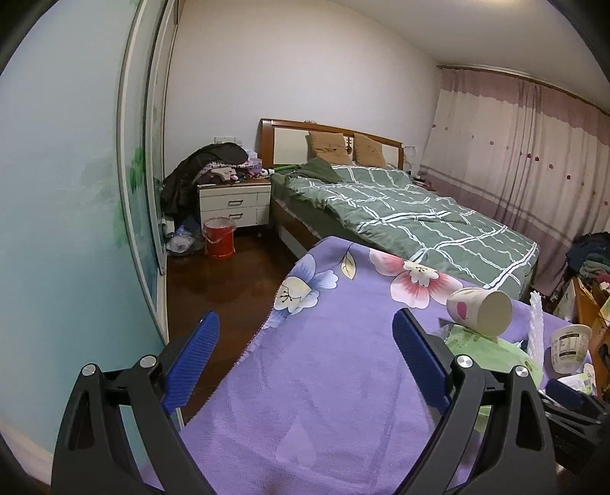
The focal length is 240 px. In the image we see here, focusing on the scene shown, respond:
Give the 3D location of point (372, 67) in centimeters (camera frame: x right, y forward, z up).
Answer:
(80.9, 202.1, 213.7)

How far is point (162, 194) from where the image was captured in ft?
5.04

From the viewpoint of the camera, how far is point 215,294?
134.9cm

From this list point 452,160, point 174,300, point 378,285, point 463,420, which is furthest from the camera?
point 452,160

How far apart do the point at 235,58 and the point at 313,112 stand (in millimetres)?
966

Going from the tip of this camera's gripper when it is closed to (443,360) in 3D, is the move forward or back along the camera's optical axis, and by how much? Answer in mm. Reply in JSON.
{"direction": "back", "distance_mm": 61}

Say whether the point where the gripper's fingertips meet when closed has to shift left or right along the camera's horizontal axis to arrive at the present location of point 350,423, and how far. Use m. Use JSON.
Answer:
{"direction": "right", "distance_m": 0.040}

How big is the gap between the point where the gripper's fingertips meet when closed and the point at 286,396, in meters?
0.10

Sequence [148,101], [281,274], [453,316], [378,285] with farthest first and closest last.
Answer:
[281,274]
[148,101]
[378,285]
[453,316]

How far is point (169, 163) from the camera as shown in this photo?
66.96 inches

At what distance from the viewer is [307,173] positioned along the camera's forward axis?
1732 millimetres

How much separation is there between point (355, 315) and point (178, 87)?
2.15 m

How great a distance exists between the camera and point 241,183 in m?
1.71

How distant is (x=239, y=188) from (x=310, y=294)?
1564mm

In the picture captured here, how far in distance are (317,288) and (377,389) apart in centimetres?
16.1

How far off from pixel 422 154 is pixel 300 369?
3.66 metres

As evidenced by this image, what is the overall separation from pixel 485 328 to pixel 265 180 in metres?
1.85

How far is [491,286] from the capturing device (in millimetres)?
641

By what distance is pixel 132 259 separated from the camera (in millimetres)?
594

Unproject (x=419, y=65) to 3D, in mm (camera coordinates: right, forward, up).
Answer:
(1626, 2189, 2597)

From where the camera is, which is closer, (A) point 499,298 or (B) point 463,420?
(B) point 463,420

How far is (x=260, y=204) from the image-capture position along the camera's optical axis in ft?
6.08

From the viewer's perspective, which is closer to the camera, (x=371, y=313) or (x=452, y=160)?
(x=371, y=313)

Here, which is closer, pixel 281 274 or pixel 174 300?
pixel 174 300

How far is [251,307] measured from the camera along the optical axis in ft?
4.24

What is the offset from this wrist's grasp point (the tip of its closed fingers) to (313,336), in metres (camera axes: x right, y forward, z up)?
(0.012, 0.108, -0.056)

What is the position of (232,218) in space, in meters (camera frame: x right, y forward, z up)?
(-0.554, 1.780, 0.257)
